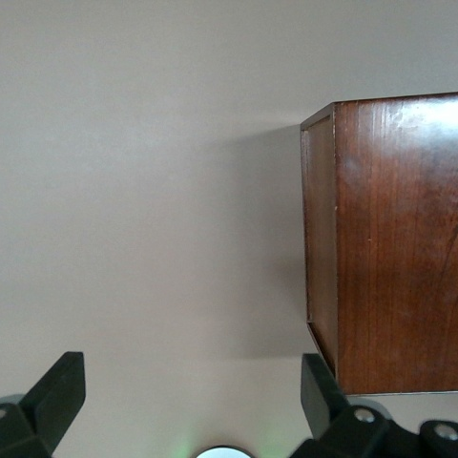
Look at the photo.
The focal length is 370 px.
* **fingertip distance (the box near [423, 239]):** 35 centimeters
